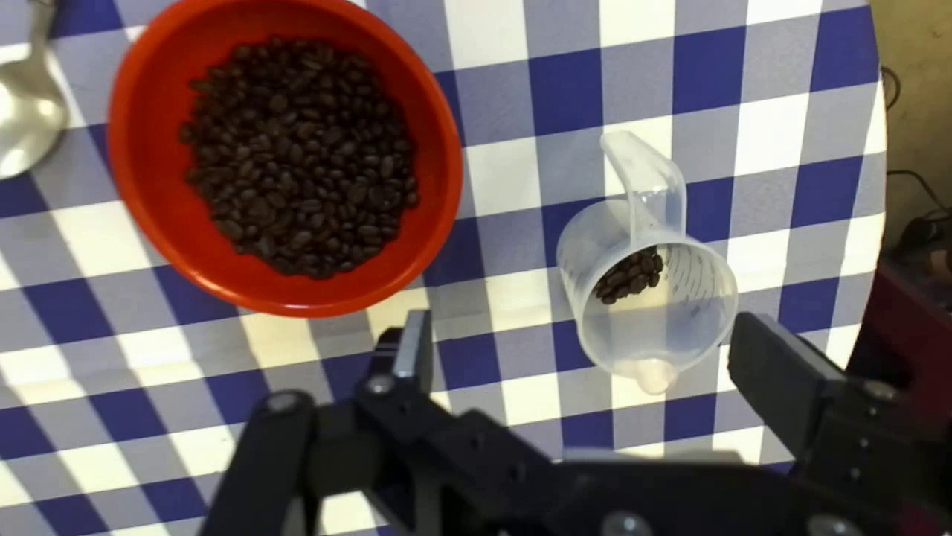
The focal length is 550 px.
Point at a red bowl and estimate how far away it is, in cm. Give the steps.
Pixel: (152, 152)
Endpoints: (109, 159), (461, 159)
Apparent size = 461 - 109 = 352 px
True size ≈ 16.8 cm
Depth = focal length * true size / apparent size = 550 * 16.8 / 352 = 26.2 cm
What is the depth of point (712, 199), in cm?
35.5
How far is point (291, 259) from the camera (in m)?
0.318
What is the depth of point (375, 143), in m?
0.312
